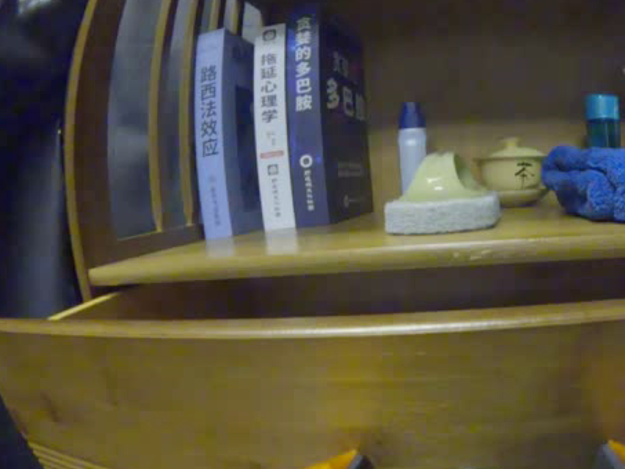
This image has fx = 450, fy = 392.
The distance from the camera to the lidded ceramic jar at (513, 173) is 41.6 centimetres.
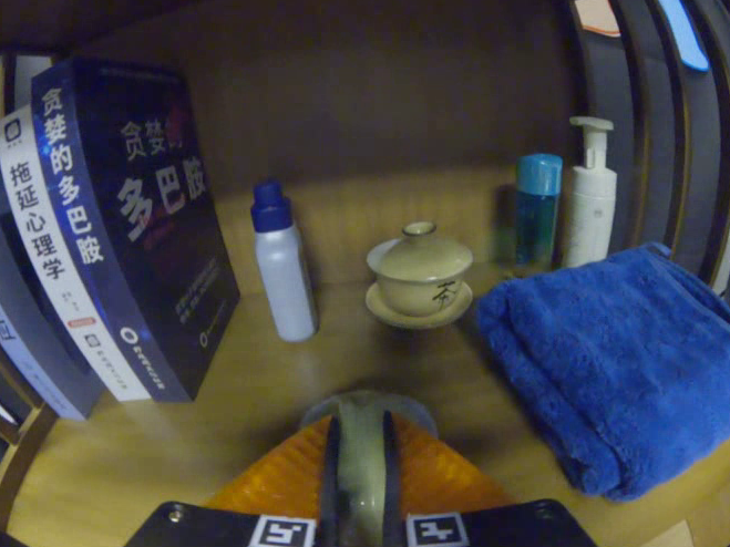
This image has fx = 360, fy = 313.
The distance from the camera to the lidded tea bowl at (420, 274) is 24.7 centimetres.
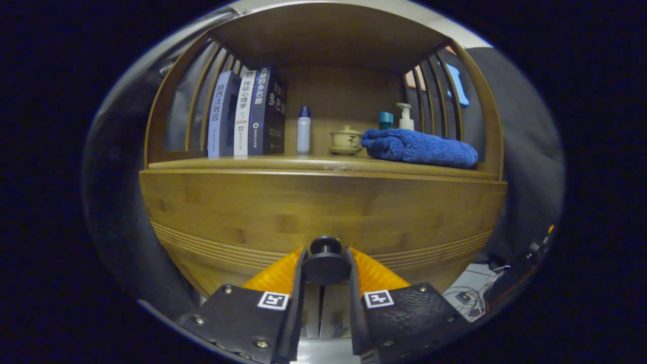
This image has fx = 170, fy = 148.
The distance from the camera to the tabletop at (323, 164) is 13.6 centimetres.
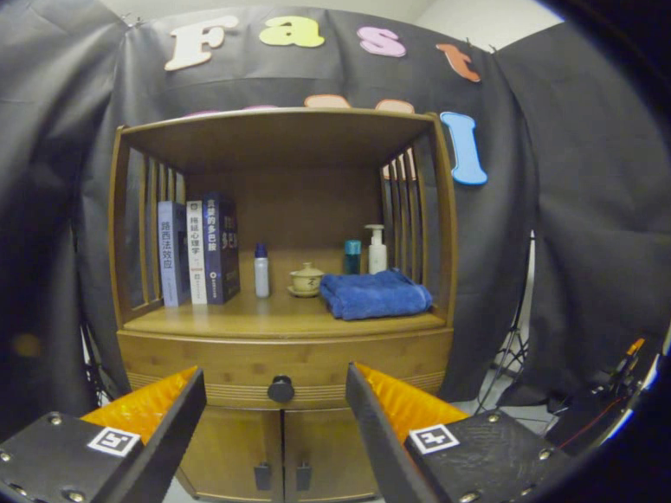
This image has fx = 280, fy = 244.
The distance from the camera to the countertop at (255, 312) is 49.9 centimetres.
